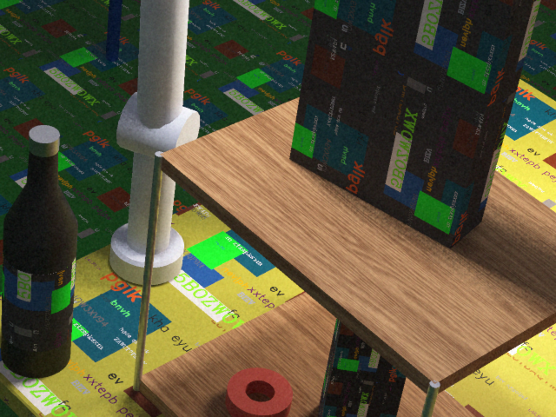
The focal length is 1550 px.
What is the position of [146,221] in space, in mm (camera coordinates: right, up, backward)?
(-151, -15, -1780)

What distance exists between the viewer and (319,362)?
5.684ft

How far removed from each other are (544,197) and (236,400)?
24.00 inches

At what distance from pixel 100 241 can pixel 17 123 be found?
398mm

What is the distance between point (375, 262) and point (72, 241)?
0.351 meters

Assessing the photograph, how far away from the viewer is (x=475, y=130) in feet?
4.436

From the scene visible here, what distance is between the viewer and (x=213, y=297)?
181.9 centimetres

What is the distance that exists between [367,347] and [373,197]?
161 mm

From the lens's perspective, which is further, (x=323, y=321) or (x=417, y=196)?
(x=323, y=321)

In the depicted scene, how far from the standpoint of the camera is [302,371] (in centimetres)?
171.9

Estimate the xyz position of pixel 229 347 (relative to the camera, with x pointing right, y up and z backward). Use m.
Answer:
(-0.054, -0.155, -1.734)

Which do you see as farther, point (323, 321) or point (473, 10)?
point (323, 321)

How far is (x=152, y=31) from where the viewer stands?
1.608 m

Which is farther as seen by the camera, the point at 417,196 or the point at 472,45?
the point at 417,196

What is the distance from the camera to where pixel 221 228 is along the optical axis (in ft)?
6.297

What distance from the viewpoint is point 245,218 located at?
4.696 ft

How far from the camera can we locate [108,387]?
1.686 meters
